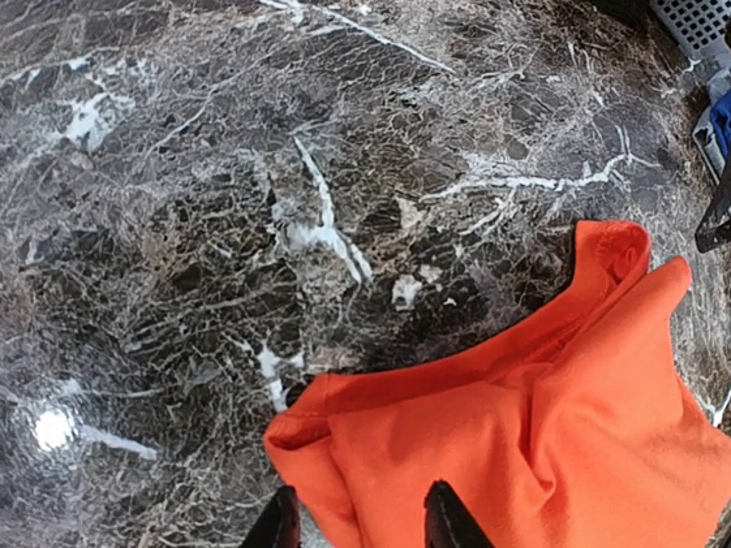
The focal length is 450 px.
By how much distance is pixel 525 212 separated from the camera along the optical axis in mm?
228

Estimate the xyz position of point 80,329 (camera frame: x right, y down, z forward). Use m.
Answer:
(-0.108, 0.022, 0.145)

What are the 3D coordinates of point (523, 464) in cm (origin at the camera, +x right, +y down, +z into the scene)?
(5.3, 6.3, 13.3)

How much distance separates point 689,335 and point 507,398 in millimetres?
222

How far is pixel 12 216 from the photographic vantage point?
0.142 metres

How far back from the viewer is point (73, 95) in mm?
159

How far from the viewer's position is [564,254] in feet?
0.762

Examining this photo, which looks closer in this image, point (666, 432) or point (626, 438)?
point (626, 438)

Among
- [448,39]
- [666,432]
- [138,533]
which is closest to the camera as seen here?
[138,533]

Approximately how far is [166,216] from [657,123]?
0.373 meters

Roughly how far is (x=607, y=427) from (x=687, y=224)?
0.235m

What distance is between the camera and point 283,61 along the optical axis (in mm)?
198

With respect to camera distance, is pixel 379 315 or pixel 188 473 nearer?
pixel 188 473

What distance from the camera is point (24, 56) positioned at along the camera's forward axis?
0.153m

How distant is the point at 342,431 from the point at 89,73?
189 mm

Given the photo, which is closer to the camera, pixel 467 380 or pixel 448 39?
pixel 467 380

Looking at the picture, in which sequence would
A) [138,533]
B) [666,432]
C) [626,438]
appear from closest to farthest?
[138,533] < [626,438] < [666,432]

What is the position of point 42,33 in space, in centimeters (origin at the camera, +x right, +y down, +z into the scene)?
(-15.9, -11.9, 15.7)

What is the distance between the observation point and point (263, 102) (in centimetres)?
19.0

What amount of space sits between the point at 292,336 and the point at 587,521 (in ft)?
0.446

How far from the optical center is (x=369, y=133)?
0.673 ft

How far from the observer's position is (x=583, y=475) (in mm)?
140

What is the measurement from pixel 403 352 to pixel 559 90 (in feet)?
0.687
